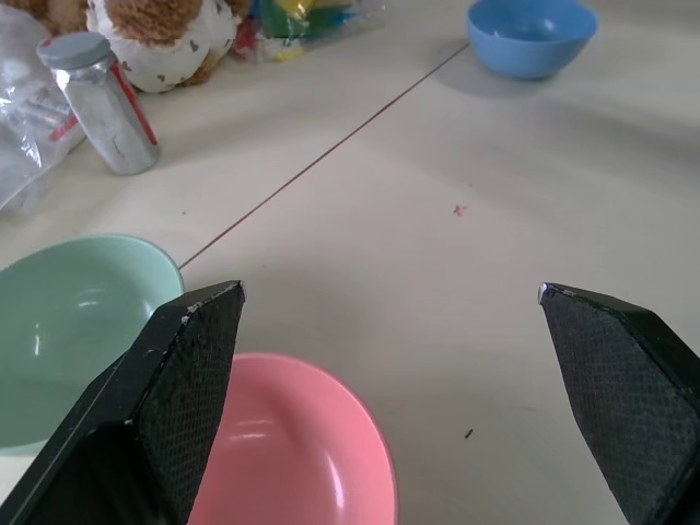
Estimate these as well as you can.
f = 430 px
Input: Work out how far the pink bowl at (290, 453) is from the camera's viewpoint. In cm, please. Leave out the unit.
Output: 20.0
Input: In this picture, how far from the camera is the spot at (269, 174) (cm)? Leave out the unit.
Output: 35.6
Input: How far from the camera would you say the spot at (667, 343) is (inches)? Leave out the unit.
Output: 2.6
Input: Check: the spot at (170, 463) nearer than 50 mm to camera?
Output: no
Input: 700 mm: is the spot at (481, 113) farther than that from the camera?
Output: no
